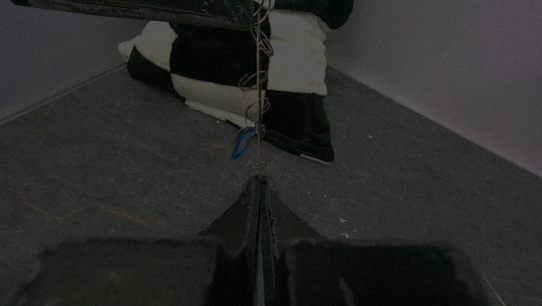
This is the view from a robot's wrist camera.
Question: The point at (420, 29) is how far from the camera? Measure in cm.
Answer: About 61.0 centimetres

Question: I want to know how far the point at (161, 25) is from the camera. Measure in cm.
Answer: About 47.5 centimetres

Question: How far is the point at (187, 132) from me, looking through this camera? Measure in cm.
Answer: About 51.6 centimetres

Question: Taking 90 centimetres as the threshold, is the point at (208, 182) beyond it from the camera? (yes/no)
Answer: No

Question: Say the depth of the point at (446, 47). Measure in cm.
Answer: About 60.2 centimetres

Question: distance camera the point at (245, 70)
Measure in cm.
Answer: About 47.1 centimetres

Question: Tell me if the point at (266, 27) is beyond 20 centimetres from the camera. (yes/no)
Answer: Yes

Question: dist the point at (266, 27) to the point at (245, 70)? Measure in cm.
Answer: About 7.0 centimetres

